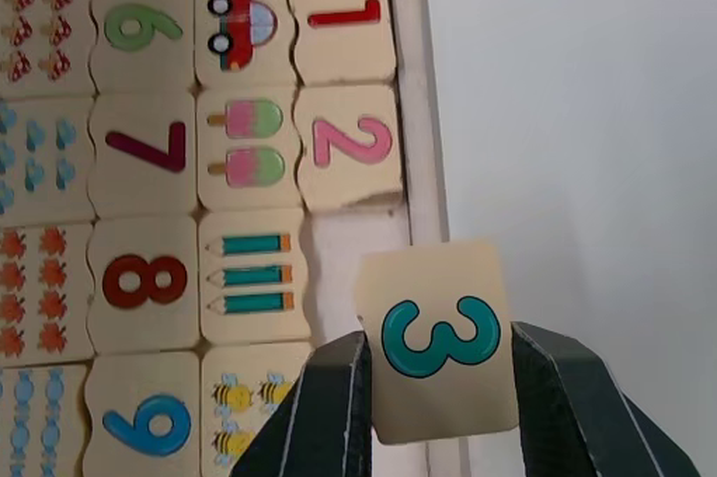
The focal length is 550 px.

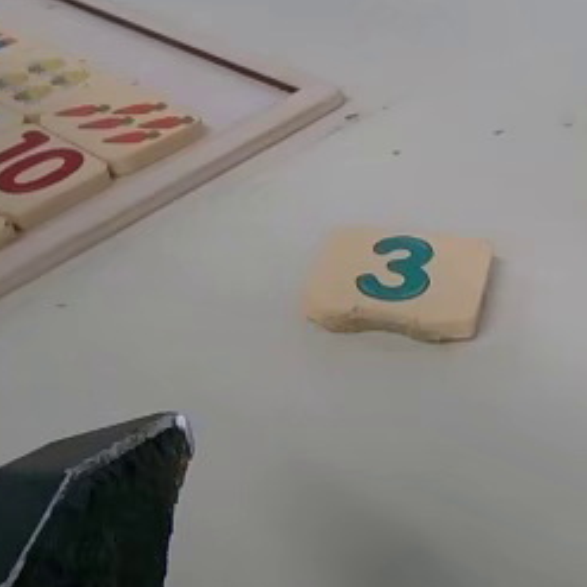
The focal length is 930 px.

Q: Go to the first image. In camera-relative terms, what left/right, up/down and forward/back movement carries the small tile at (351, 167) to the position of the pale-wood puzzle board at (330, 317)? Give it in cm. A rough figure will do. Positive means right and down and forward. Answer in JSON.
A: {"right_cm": -1, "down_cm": 4, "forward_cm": 0}
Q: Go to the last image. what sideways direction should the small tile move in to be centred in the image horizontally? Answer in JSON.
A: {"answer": "left"}
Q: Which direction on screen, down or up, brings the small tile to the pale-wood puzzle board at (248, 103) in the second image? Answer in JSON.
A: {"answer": "up"}
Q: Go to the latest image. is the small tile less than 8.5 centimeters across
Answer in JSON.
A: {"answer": true}
